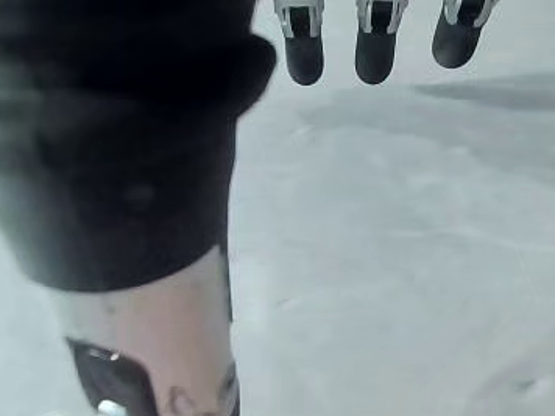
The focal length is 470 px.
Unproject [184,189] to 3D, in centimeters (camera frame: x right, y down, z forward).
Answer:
(-1.2, -0.2, 6.0)

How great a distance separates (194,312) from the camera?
0.074 meters

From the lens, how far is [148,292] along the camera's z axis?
66 mm

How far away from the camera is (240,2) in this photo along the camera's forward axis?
5.5 centimetres

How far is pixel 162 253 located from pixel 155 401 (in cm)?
2.9

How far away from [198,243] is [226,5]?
33 mm

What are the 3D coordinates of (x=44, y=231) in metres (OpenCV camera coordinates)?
(-0.028, 0.003, 0.058)

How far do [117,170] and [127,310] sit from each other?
23mm

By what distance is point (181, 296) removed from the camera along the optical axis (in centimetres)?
7.0

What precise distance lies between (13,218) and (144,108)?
22 mm

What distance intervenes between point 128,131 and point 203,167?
0.48 inches

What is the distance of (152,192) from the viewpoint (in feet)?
0.189

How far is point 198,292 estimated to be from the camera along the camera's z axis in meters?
0.073

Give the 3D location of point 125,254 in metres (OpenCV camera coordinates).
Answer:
(-0.019, 0.006, 0.061)

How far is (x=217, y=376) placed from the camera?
8.5cm

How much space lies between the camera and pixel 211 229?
7.0cm

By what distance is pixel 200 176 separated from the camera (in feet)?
0.203
